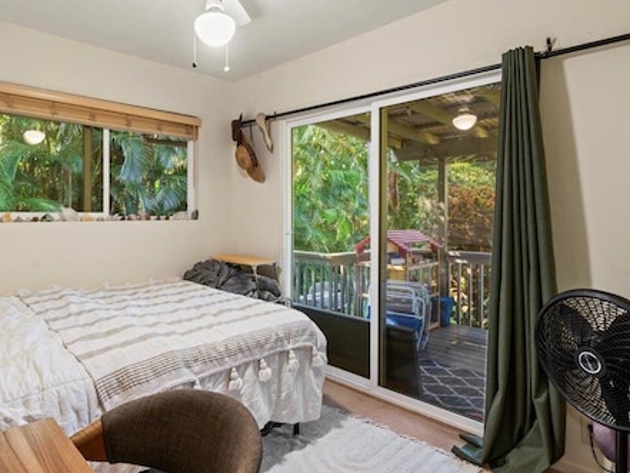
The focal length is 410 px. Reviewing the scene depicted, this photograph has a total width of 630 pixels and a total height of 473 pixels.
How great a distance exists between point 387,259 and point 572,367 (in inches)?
50.5

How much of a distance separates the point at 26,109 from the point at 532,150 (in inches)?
119

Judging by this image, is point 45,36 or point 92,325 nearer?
point 92,325

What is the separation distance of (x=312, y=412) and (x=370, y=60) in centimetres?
224

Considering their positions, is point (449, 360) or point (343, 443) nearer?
point (343, 443)

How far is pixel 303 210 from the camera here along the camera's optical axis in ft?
11.0

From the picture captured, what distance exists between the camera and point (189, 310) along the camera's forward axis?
2278 millimetres

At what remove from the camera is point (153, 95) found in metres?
3.15

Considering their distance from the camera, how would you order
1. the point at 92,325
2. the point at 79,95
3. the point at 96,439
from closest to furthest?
the point at 96,439
the point at 92,325
the point at 79,95

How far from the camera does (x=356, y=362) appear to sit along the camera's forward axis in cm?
307

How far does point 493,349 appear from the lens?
222 cm

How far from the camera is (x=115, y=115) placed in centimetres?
292

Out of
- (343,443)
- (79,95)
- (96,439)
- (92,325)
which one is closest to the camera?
(96,439)

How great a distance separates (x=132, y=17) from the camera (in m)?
2.36

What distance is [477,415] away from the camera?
254 centimetres

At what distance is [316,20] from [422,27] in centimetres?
65

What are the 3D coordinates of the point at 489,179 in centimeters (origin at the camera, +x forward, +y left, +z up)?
(241, -95, 33)

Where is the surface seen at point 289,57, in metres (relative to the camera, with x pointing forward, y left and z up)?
(3.17, 0.22, 1.43)

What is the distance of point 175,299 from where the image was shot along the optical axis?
2535mm

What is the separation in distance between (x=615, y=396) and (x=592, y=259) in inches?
27.7

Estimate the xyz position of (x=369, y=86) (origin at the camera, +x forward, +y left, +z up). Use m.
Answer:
(2.80, -0.35, 1.03)

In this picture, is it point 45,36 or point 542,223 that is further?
point 45,36

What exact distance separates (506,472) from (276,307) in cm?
133
